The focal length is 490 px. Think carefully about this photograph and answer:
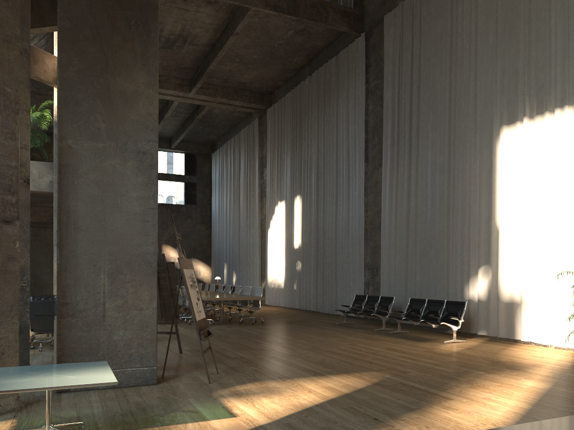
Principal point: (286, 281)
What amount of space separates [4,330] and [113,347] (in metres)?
1.27

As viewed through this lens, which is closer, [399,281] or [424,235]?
[424,235]

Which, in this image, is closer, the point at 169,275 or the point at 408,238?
the point at 169,275

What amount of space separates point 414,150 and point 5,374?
36.5ft

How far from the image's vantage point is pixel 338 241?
53.0 feet

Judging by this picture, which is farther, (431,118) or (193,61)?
(193,61)

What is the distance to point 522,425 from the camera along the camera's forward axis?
10.7 feet

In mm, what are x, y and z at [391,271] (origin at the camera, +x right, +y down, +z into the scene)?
(2894, -285, 13638)

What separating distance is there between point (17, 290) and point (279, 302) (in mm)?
15888

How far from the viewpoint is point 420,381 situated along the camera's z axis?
6.25 metres

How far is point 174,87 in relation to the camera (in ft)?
65.6

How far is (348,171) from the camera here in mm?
15586

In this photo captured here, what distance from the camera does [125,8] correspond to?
5.71 m

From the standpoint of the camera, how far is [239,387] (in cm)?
582

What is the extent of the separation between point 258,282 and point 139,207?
16958mm

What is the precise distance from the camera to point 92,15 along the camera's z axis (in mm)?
5559

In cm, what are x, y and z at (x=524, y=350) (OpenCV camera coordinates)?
(435, 126, 900)

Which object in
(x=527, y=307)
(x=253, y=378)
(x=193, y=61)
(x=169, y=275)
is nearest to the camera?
(x=253, y=378)

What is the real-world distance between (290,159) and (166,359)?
1441cm

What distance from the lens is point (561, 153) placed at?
8979 millimetres

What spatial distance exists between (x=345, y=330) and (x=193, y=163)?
20.9 metres

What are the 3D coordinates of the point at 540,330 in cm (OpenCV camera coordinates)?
(481, 92, 936)

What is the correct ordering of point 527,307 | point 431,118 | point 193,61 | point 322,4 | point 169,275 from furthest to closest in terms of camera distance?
1. point 193,61
2. point 322,4
3. point 431,118
4. point 527,307
5. point 169,275
